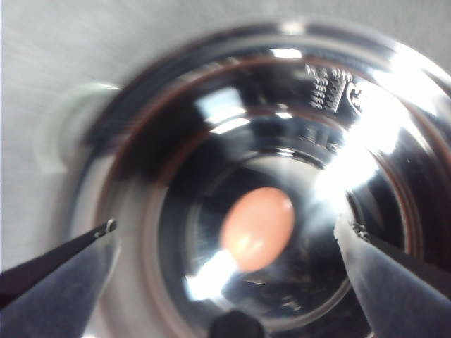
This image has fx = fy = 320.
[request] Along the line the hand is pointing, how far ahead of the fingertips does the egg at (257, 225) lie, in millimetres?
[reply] 60
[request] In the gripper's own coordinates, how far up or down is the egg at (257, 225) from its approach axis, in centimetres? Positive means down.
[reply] 3.5
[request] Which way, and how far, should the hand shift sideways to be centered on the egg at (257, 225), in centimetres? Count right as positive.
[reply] 1.7
